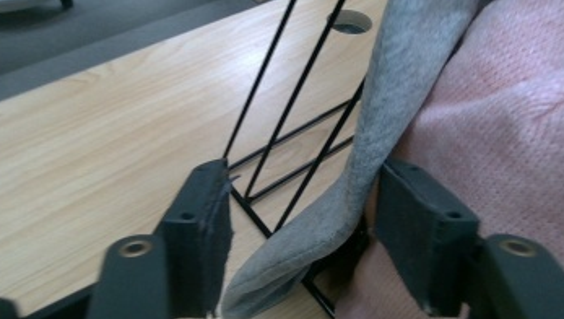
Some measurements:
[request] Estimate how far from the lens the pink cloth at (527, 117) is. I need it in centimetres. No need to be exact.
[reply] Around 8 centimetres
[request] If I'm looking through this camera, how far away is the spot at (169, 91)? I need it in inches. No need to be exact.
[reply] Around 12 inches
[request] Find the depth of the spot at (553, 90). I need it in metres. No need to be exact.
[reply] Around 0.08 metres
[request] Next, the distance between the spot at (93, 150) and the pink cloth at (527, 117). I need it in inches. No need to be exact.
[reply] Around 10 inches
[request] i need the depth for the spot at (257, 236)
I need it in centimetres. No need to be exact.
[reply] Around 22 centimetres
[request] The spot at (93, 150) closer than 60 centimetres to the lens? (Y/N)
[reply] Y
